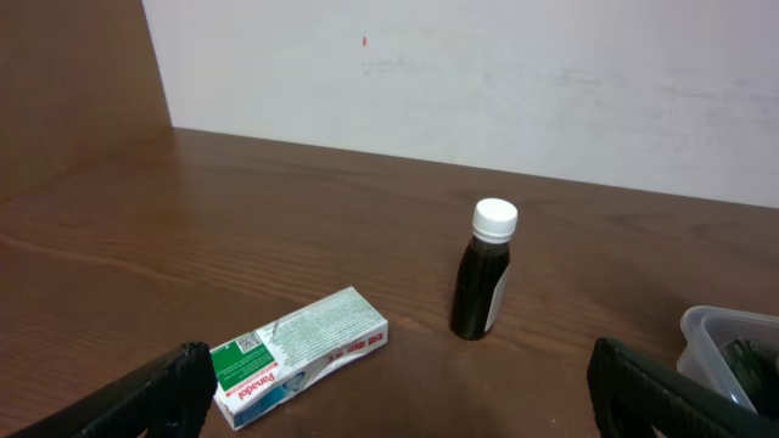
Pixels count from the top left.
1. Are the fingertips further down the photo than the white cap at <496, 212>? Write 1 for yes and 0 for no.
1.
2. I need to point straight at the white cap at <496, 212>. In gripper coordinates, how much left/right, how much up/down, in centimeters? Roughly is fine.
You'd move 7 centimeters to the right and 4 centimeters down.
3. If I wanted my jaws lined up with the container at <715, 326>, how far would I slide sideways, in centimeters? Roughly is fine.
18 centimeters to the right or so.
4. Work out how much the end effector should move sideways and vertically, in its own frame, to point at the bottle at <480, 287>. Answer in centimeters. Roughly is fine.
The sideways and vertical offset from the gripper's axis to the bottle at <480, 287> is 7 centimeters to the right and 10 centimeters down.
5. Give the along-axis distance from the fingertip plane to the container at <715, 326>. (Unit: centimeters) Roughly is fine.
Around 10 centimeters to go.
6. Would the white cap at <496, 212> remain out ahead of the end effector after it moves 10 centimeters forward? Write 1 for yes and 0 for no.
1
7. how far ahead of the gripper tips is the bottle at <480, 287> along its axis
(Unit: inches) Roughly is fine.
7 inches from the fingertips.
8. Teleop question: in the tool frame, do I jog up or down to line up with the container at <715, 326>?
In the end effector's frame, pointing straight at the container at <715, 326> requires the gripper to move down.
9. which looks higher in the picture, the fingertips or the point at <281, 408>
In the picture, the fingertips appear higher than the point at <281, 408>.
